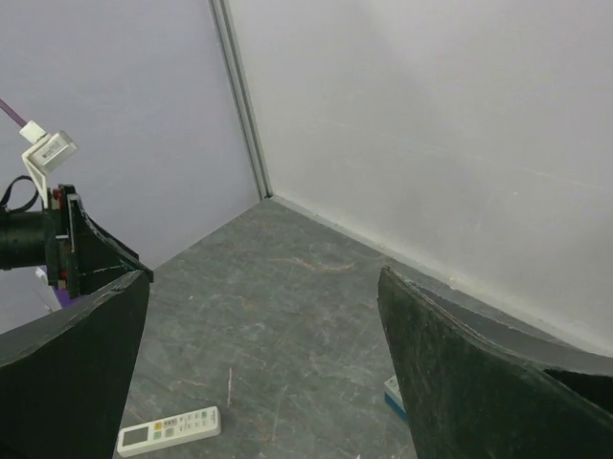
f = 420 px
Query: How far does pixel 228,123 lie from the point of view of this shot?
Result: Approximately 965 mm.
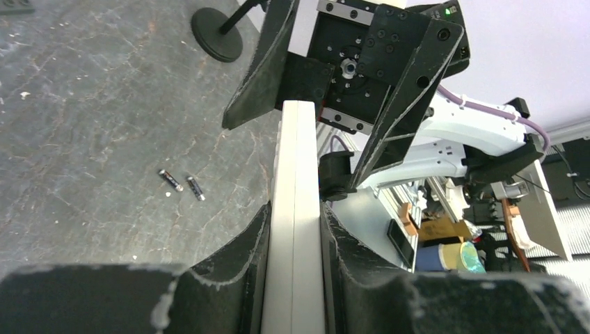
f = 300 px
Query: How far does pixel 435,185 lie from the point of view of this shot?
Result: Approximately 1359 mm.
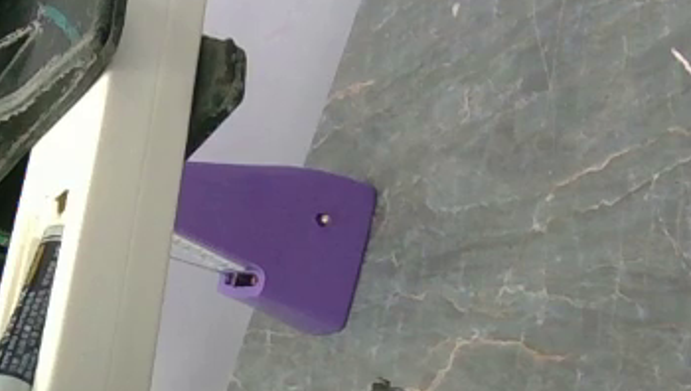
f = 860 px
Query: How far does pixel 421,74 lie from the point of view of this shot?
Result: Approximately 624 mm.
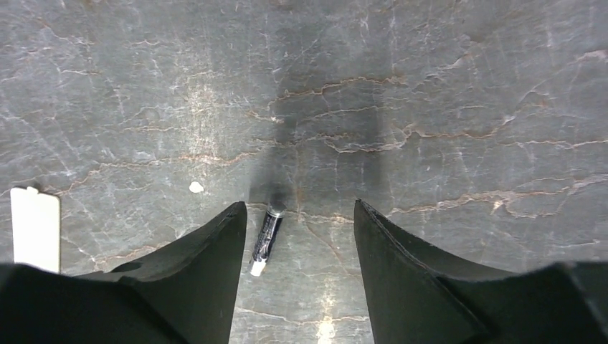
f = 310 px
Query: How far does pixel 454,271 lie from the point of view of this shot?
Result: Approximately 67 mm.
